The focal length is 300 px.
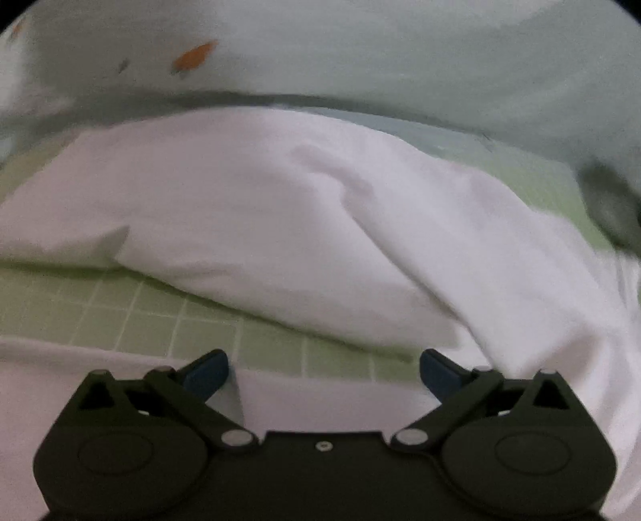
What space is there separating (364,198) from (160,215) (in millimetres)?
141

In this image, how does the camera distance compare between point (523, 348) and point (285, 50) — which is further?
point (285, 50)

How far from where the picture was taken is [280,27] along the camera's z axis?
0.24 meters

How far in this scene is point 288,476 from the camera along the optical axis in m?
0.04

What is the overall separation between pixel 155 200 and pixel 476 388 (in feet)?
0.70

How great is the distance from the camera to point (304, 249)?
16.6 centimetres

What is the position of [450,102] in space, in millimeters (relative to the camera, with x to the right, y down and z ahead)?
(162, -231, 319)

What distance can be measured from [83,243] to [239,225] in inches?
4.53

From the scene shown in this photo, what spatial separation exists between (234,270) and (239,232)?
0.03 metres

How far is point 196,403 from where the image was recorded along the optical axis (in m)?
0.07

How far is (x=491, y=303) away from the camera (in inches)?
6.32

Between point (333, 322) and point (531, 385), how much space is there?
0.10m

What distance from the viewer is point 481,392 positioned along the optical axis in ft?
0.24

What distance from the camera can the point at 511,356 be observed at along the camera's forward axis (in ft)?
0.45

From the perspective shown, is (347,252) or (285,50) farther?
(285,50)

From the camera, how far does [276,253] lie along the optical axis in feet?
0.53

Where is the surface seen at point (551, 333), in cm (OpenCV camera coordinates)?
(14.5, 3.6, 14.9)

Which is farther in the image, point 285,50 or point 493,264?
point 285,50

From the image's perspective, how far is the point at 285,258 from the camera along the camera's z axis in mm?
161

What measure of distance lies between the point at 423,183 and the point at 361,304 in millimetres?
143

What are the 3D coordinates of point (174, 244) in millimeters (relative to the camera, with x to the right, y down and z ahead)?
(-91, -20, 159)
